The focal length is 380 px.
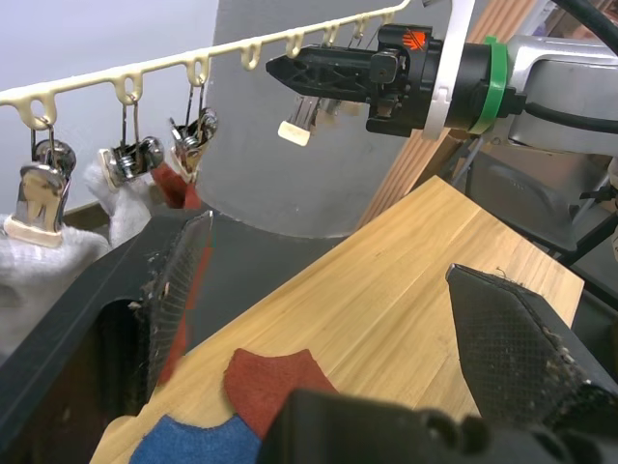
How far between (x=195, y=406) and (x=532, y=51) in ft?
1.062

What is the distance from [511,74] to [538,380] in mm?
195

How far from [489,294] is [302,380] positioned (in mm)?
275

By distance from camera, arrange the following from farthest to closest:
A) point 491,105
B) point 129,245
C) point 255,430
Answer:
point 255,430 → point 491,105 → point 129,245

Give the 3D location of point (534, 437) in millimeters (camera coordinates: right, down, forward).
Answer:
(34, 30, 55)

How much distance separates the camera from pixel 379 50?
0.717 feet

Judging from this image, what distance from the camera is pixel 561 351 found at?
0.067 metres

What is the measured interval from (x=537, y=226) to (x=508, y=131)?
102.6cm

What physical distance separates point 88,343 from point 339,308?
34.5 cm

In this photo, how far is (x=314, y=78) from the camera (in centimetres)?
23.3

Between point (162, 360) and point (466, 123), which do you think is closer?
point (162, 360)

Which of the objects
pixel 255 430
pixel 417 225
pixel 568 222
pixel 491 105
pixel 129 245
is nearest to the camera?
pixel 129 245

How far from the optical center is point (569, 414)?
0.064 m

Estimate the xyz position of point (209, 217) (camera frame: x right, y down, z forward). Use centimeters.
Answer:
(-2.6, -0.4, 10.0)

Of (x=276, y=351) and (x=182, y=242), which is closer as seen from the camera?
(x=182, y=242)

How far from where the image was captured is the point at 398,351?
0.372 metres

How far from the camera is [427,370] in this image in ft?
1.207

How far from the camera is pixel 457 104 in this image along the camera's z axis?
0.716 feet

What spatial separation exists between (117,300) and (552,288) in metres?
0.601

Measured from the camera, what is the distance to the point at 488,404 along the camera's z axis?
0.270ft

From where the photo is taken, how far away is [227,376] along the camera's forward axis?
310mm

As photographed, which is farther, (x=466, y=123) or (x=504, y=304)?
(x=466, y=123)

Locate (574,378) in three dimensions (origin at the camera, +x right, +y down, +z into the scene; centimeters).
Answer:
(4.5, 2.5, 6.3)
